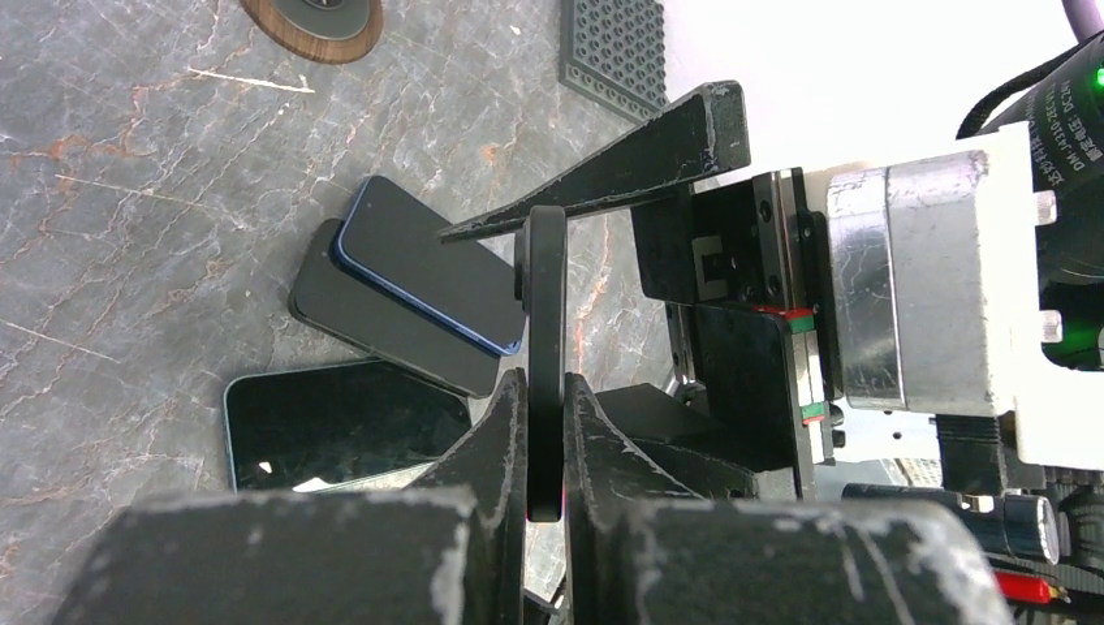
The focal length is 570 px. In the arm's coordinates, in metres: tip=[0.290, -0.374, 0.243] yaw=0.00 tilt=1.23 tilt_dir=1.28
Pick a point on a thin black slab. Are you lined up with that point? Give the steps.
Thin black slab: at (547, 300)
Spot straight below the gripper: (306, 422)
Gap right in the image ≈ -0.023 m (measured in the arm's xy plane; from this camera angle, the point appears right of the landing spot)
Gap up in the image ≈ 0.014 m
Image right, in the arm's axes = (cos(yaw), sin(yaw)) = (cos(0.00), sin(0.00)) = (1.000, 0.000)
Image up, in the arm's axes = (-sin(yaw), cos(yaw)) = (0.000, 1.000)
Move = gap right · image right + gap up · image up = -0.023 · (1.000, 0.000) + 0.014 · (0.000, 1.000) = (-0.023, 0.014) m
Goal = tip + move = (0.290, -0.374) + (-0.023, 0.014) = (0.267, -0.360) m
Distance to move = √((-0.023)² + 0.014²) = 0.027 m
Lined up (within 0.02 m)? 0.027 ≥ 0.02, so no
